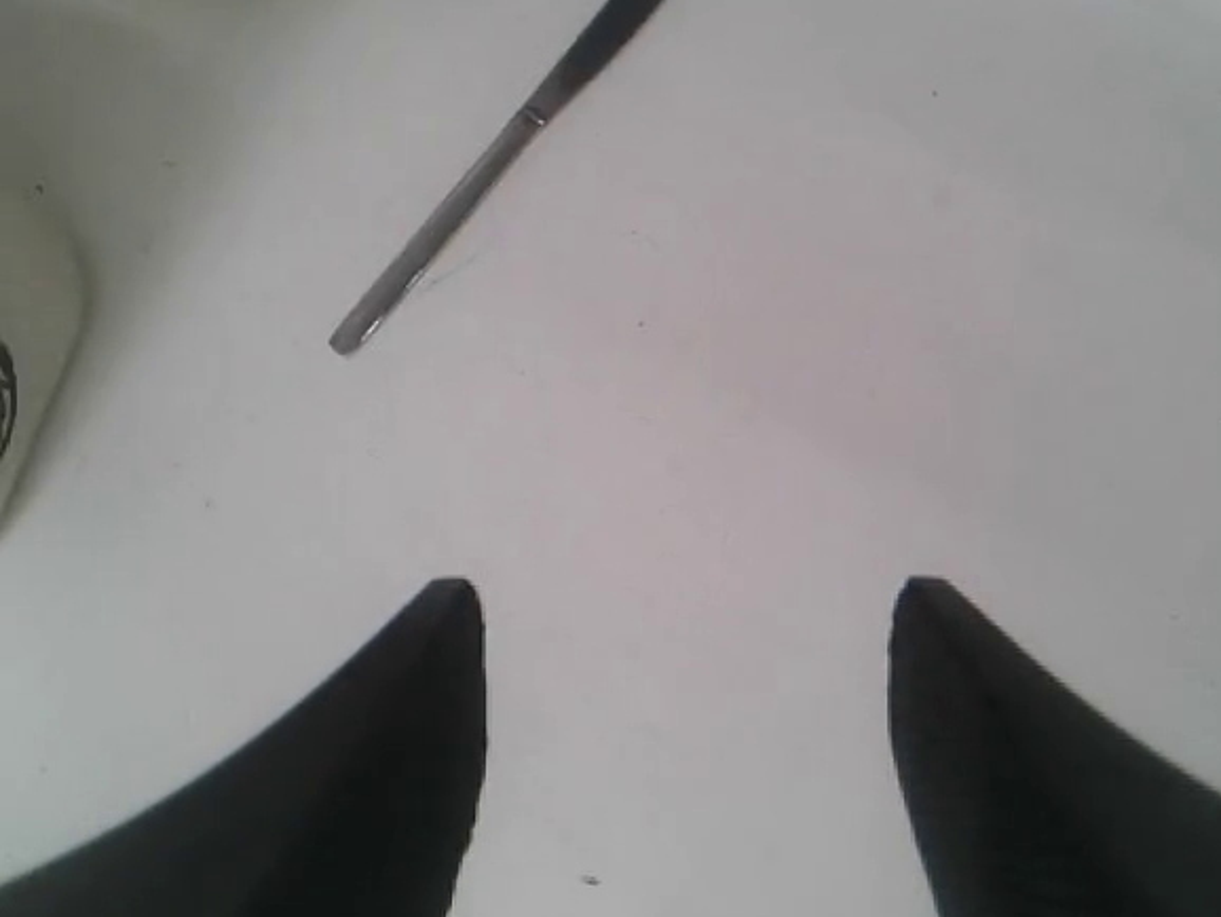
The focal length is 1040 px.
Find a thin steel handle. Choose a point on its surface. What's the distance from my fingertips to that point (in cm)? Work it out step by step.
Where the fingertips would meet: pixel (686, 653), depth ≈ 12.0 cm
Thin steel handle: pixel (434, 233), depth ≈ 38.2 cm
Ahead = object depth − fingertip depth = 38.2 − 12.0 = 26.2 cm
Right of the fingertips ≈ -8.9 cm
Down from the fingertips ≈ -8.4 cm
Straight-line distance = √(ahead² + right² + down²) = √(26.2² + (-8.9)² + (-8.4)²) = 28.9 cm
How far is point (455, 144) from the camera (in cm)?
39.3
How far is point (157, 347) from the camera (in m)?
0.396
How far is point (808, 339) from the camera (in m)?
0.346
